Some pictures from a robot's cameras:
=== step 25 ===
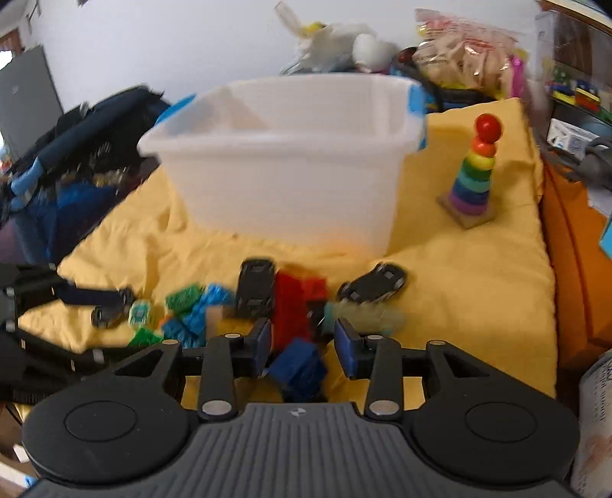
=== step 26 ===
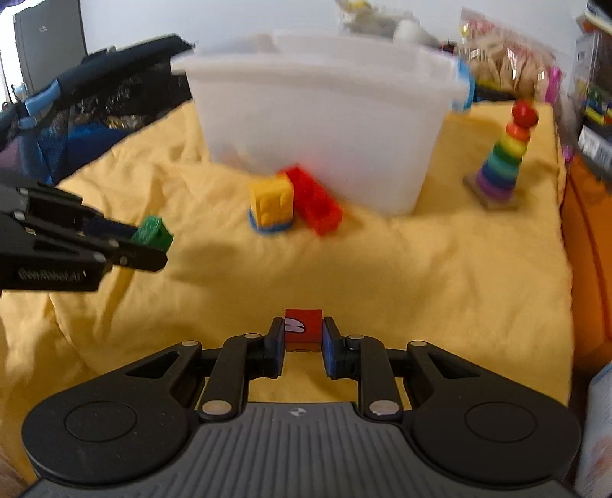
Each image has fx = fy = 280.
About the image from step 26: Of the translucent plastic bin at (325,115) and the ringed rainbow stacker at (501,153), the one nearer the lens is the translucent plastic bin.
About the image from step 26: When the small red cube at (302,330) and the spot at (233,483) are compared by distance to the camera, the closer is the spot at (233,483).
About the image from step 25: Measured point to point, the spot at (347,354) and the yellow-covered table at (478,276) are 190 mm apart.
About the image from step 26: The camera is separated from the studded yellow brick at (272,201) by 203 mm.
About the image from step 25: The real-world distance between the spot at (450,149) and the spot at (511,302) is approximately 238 mm.
